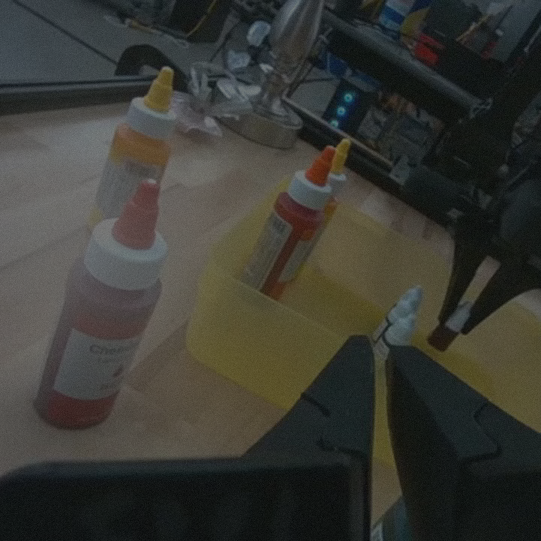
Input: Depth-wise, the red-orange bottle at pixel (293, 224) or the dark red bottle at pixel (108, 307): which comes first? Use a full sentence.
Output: For the red-orange bottle at pixel (293, 224) versus the dark red bottle at pixel (108, 307), closer to the camera is the dark red bottle.
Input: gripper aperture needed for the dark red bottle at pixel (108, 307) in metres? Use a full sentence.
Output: The width across the dark red bottle at pixel (108, 307) works out to 0.033m.
